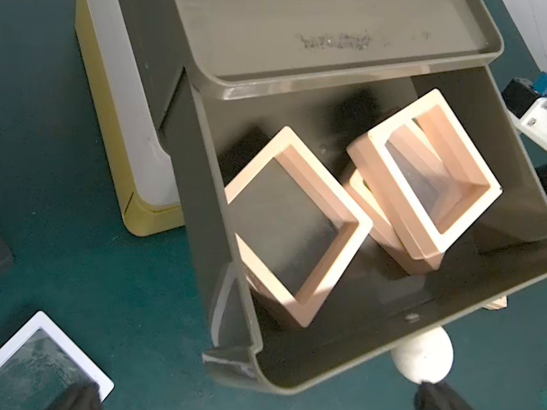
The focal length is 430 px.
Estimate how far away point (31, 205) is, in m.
0.315
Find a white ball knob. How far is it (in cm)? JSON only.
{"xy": [425, 353], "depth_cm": 19.6}
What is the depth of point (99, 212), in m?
0.331
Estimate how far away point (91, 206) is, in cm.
33.1
